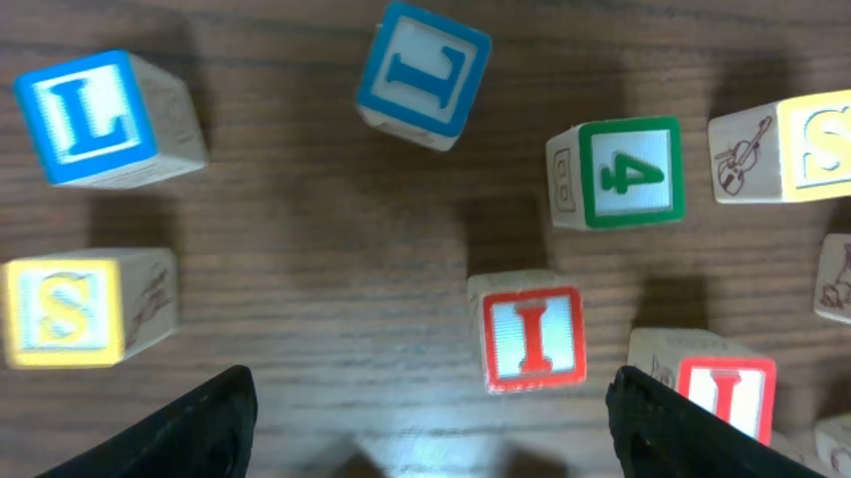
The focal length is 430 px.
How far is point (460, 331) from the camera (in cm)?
15.4
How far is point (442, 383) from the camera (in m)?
0.155
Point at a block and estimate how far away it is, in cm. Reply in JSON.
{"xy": [104, 105], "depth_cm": 11.4}
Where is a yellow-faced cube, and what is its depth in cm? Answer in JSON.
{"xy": [781, 141], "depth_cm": 12.3}
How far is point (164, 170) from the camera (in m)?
0.134
